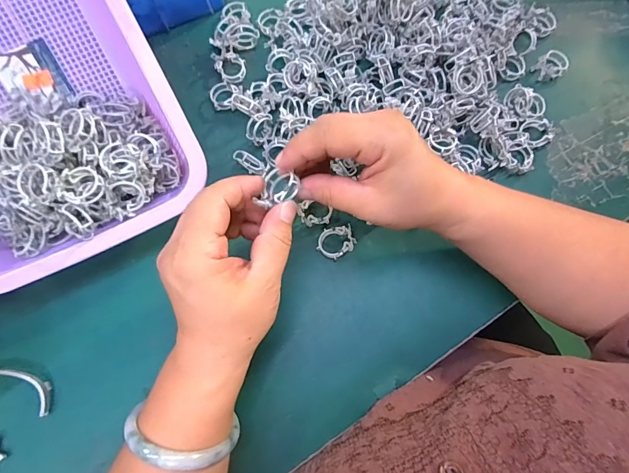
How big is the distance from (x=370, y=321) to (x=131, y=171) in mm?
208

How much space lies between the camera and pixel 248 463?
0.270 metres

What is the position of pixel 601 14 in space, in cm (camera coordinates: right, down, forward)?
(29.3, -22.6, 36.4)

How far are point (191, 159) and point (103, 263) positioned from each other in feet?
0.430

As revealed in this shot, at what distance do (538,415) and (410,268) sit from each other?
145mm

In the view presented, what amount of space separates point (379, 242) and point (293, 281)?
3.20 inches

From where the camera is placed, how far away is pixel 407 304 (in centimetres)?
30.2

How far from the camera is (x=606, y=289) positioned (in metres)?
0.242

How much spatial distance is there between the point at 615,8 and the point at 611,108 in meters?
0.118

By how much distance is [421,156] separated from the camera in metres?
0.217

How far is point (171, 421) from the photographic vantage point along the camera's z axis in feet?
0.720

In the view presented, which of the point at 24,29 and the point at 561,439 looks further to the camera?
the point at 24,29

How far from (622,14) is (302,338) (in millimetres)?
448

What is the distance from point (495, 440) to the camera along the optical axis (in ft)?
0.611

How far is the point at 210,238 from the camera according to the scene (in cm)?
20.6

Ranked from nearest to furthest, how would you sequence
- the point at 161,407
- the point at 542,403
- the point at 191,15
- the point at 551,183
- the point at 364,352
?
the point at 542,403 < the point at 161,407 < the point at 364,352 < the point at 551,183 < the point at 191,15

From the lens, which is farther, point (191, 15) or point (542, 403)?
point (191, 15)

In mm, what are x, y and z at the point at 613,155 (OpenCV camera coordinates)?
(275, -74, 325)

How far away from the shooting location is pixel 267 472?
0.887 feet

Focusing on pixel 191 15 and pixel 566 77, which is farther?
pixel 191 15

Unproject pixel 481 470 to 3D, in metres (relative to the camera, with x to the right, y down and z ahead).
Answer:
(0.083, 0.116, 0.178)

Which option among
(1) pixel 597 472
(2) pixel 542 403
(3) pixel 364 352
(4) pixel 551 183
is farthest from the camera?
(4) pixel 551 183

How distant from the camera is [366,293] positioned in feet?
1.005
